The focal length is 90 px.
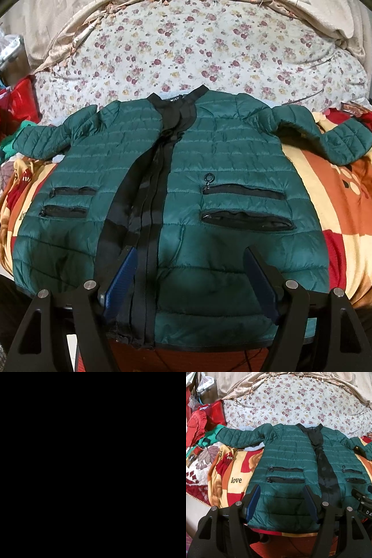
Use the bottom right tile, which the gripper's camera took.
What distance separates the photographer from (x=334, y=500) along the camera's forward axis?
0.19 meters

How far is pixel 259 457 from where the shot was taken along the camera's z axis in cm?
37.8

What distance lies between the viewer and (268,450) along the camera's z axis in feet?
1.14

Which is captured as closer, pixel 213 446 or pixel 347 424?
pixel 213 446

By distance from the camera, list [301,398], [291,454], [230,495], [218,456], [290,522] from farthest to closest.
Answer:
[301,398], [218,456], [291,454], [230,495], [290,522]

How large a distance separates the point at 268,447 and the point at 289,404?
39.1 cm

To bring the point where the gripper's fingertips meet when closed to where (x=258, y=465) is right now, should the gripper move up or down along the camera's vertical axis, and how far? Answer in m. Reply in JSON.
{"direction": "up", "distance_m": 0.034}

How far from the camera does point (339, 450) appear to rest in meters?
0.35

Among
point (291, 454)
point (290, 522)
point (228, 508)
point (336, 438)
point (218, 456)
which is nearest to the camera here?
point (228, 508)

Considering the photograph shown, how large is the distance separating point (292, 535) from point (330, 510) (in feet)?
0.84

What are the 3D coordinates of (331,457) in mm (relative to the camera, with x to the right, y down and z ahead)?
(212, -31, 308)

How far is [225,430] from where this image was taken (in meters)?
0.44

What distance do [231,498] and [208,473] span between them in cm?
17.0

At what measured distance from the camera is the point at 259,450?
429 millimetres

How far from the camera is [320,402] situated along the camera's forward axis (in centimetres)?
46.9

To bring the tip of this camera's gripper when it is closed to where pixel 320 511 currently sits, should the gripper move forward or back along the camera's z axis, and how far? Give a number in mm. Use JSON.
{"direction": "back", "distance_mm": 65}

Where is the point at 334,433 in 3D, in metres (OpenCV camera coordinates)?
(0.318, -0.180, 0.414)

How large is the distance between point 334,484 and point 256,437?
1.258 feet

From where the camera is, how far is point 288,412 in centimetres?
52.6

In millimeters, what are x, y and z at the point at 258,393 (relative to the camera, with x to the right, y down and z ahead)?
(-163, -544, 492)

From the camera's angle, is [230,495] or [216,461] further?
[216,461]

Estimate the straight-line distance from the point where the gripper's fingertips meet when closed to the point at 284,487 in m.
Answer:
0.10

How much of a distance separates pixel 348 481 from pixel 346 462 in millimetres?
93

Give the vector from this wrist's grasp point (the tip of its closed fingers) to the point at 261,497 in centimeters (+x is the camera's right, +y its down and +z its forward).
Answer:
(-5.0, 4.8, 8.3)

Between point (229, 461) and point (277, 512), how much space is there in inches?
12.39

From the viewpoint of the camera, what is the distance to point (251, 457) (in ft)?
1.27

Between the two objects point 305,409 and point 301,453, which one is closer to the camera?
point 301,453
